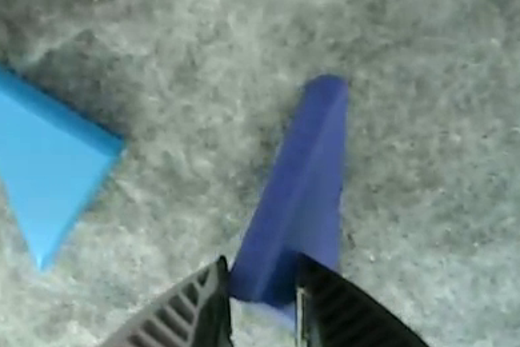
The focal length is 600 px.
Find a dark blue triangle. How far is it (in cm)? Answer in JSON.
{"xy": [312, 136], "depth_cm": 12.4}
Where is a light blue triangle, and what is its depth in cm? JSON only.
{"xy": [52, 156], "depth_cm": 12.1}
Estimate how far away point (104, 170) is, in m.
0.12
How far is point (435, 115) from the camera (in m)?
0.13
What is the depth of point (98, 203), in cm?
13.2
